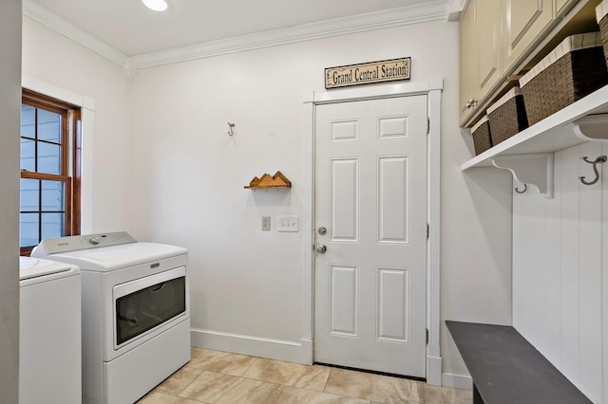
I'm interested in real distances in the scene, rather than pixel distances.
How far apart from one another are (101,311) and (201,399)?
0.82 m

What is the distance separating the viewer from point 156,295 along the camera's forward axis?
2.03m

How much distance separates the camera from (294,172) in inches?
91.6

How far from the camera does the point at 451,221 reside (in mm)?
2031

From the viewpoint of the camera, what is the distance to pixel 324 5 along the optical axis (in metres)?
2.04

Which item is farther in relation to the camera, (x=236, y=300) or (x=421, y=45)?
(x=236, y=300)

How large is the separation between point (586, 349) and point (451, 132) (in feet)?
4.46

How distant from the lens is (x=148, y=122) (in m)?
2.73

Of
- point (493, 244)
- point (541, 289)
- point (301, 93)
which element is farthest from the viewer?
point (301, 93)

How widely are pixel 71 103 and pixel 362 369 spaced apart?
9.75ft

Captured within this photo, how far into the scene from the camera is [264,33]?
7.73ft

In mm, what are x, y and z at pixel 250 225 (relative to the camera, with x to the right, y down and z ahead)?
(-439, 190, 2447)

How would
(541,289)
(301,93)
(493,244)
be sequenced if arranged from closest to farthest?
(541,289) → (493,244) → (301,93)

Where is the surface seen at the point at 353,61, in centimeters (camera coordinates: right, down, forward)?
(37, -104, 220)

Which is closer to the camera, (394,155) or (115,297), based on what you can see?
(115,297)

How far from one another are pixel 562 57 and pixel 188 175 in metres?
2.48

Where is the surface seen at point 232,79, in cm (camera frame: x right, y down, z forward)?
(-60, -102, 249)

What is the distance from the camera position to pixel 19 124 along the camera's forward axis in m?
0.50

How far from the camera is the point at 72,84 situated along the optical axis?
7.59ft

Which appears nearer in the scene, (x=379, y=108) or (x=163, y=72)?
(x=379, y=108)

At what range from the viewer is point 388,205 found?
2143 mm

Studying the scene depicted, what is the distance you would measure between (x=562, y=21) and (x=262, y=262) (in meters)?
2.14

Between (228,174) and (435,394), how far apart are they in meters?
2.16
